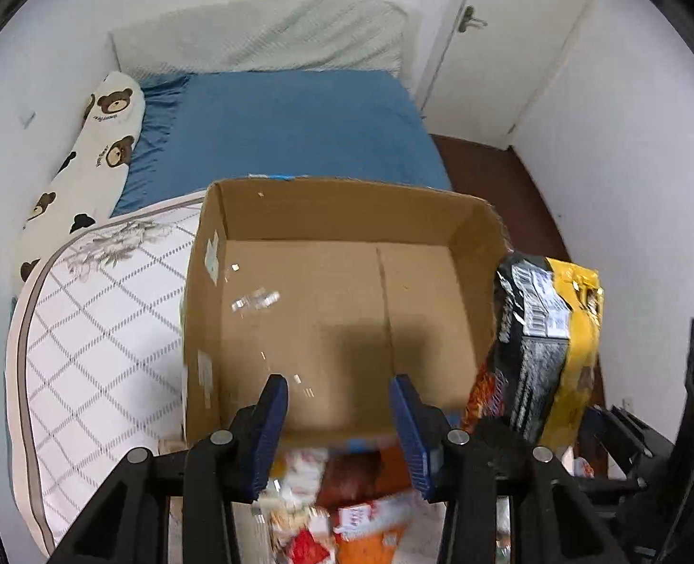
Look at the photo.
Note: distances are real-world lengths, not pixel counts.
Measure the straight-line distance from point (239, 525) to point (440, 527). 239mm.
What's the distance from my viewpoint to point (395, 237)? 382mm.
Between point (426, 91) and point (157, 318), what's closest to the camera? Point (157, 318).
